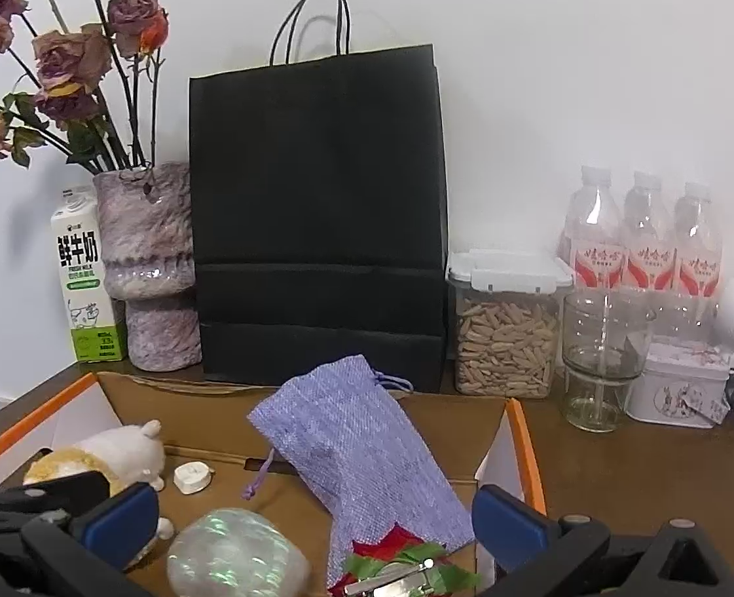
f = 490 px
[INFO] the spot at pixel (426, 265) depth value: 433mm.
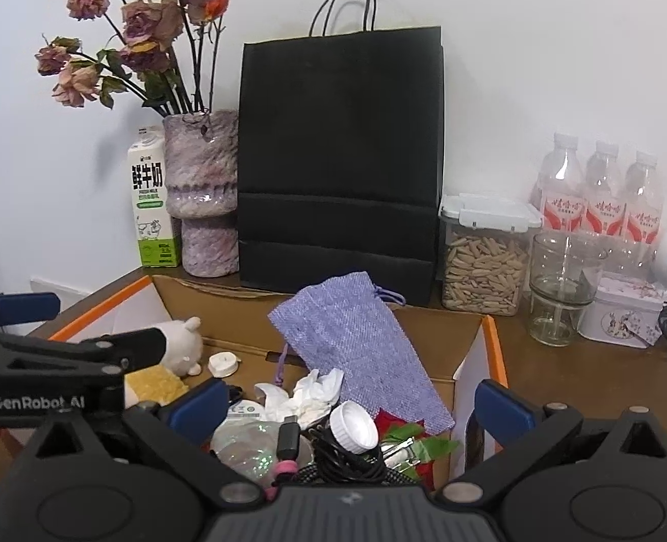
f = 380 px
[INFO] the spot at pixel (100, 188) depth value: 726mm.
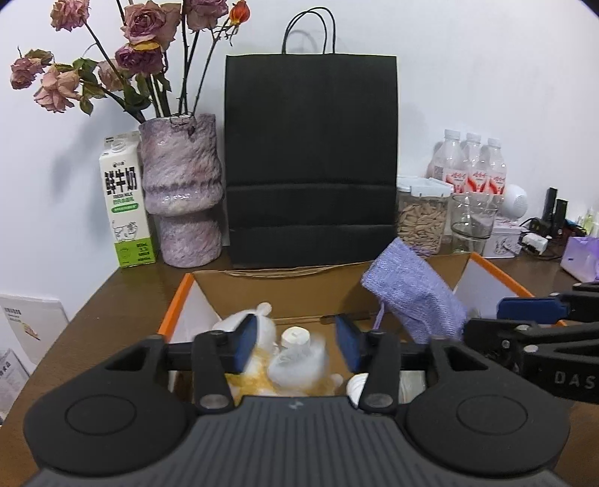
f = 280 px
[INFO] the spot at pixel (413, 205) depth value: 421mm.
